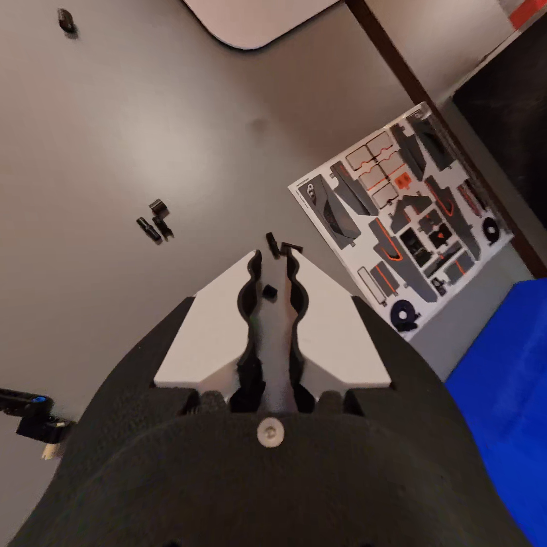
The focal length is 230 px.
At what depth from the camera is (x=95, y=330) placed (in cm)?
13.4

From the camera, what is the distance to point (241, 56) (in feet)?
0.57

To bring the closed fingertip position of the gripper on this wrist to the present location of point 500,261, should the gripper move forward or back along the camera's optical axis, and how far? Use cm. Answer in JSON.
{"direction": "forward", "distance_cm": 5.5}

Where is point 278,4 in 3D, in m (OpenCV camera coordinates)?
(0.004, -0.210, 0.180)

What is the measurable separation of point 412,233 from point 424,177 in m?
0.05

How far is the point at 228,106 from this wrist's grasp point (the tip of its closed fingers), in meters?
0.11

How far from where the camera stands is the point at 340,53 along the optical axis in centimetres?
19.3

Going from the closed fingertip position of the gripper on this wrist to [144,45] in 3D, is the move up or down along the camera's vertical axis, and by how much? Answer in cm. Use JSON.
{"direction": "up", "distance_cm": 14.1}

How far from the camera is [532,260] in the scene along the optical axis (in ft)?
0.71

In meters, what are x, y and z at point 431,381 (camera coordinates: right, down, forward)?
(0.044, 0.030, 0.064)

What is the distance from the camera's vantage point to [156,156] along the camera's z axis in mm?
152

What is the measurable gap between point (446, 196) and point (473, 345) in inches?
5.05

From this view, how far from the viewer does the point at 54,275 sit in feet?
0.43

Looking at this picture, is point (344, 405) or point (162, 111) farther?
point (162, 111)

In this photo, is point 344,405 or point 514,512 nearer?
point 344,405

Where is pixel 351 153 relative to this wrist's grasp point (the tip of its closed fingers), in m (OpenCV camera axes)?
(0.063, -0.082, 0.033)

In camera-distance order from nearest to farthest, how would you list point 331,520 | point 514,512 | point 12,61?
point 331,520, point 514,512, point 12,61

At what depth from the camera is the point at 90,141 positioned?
14.4cm

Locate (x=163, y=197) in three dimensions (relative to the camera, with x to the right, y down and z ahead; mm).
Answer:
(-72, -50, 150)

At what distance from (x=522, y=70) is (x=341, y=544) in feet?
0.98

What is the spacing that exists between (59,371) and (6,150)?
131 millimetres

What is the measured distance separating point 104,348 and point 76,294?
36mm

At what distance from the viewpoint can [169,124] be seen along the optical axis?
15.6 cm

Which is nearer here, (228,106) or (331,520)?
(331,520)

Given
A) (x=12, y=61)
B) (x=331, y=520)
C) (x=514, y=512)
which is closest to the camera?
(x=331, y=520)

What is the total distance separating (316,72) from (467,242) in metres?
0.19

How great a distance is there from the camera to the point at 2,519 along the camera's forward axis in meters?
0.12
